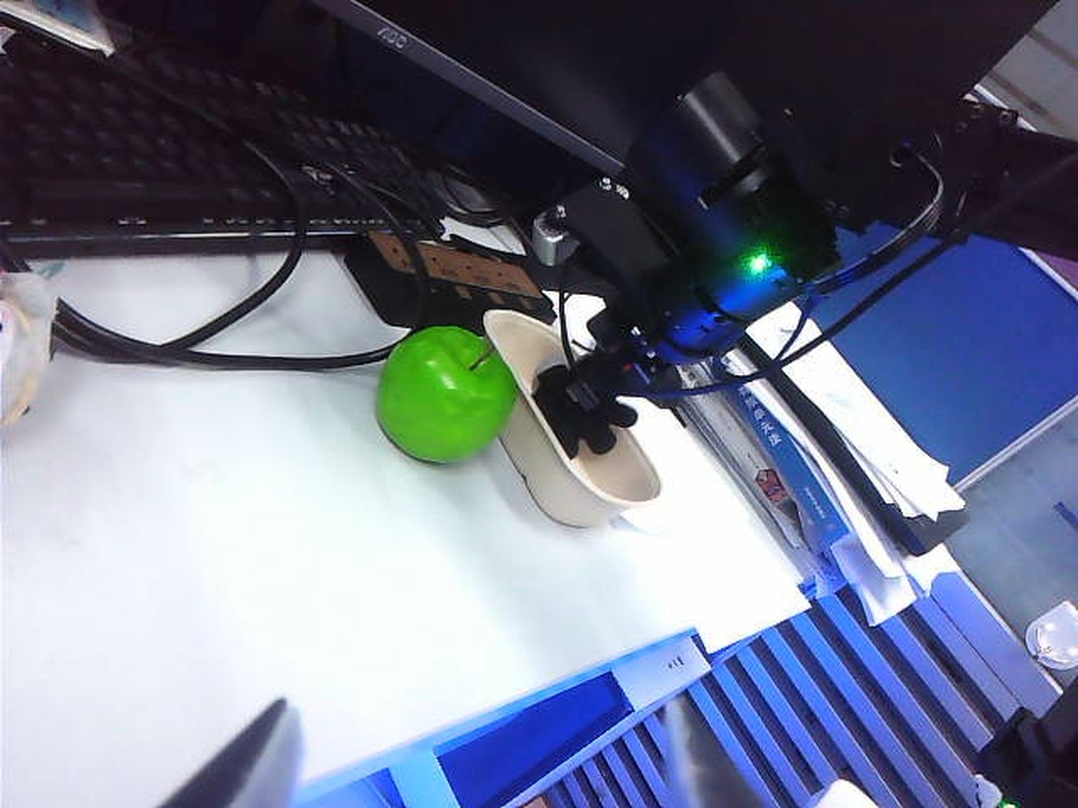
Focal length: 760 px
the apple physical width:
81 mm
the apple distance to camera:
432 mm
